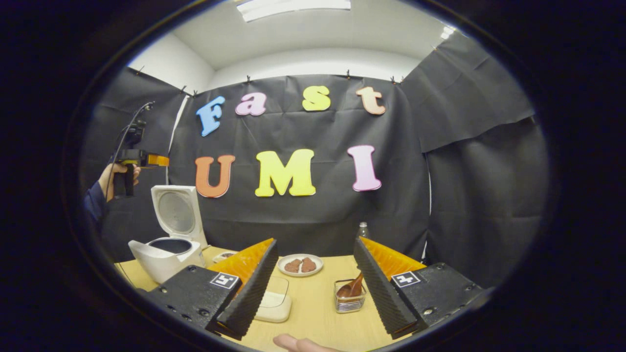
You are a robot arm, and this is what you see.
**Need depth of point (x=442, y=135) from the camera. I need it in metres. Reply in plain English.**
Point (x=442, y=135) appears at a camera distance of 0.652 metres.

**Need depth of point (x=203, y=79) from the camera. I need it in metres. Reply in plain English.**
The camera is separated from point (x=203, y=79) by 1.081 metres.

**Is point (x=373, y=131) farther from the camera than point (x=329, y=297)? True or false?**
True.

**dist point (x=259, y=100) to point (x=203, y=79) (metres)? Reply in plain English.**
Point (x=259, y=100) and point (x=203, y=79) sit about 1.109 metres from each other.

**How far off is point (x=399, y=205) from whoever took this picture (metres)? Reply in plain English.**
The camera depth at point (x=399, y=205) is 0.817 metres.

